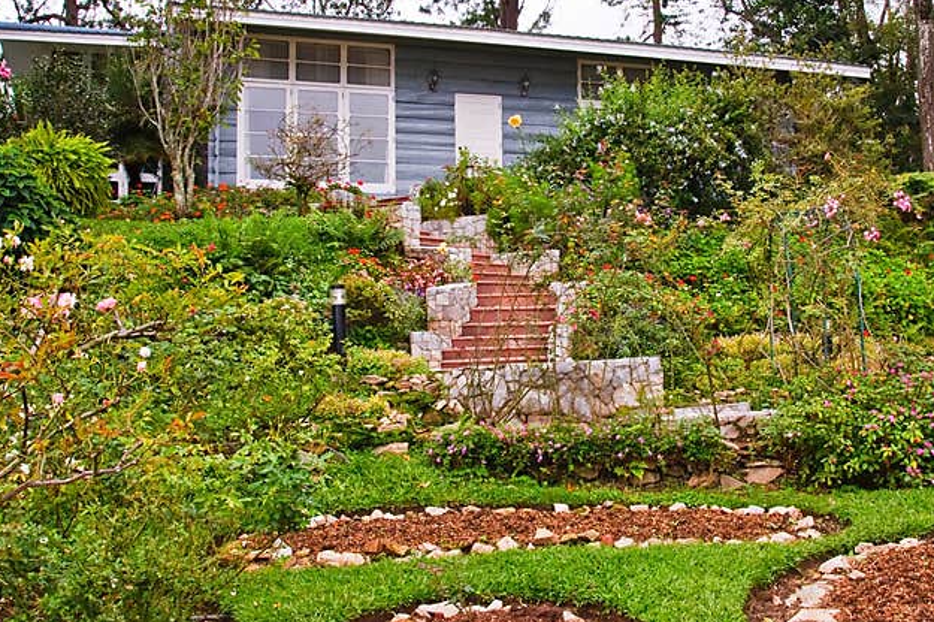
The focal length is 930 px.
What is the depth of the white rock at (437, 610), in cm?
366.2
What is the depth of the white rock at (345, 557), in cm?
434.0
